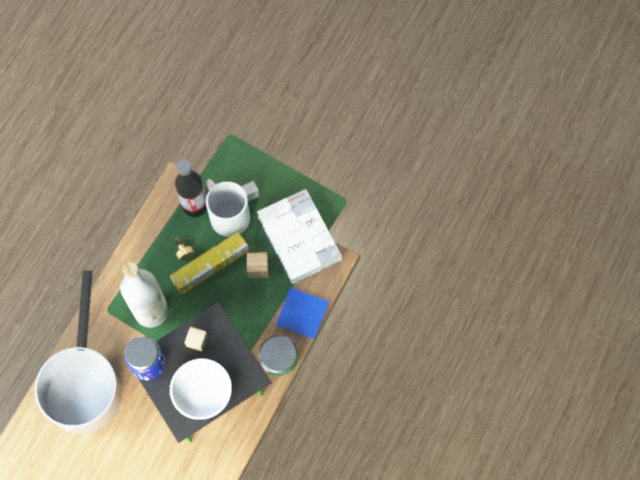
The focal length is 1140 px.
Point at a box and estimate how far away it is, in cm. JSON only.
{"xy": [209, 263], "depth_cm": 253.5}
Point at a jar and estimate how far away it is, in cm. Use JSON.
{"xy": [144, 358], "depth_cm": 225.8}
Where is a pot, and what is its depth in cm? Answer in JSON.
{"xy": [79, 380], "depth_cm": 248.9}
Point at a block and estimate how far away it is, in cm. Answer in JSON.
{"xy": [196, 339], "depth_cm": 233.4}
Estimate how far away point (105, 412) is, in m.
2.379
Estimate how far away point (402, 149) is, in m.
3.703
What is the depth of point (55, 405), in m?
2.471
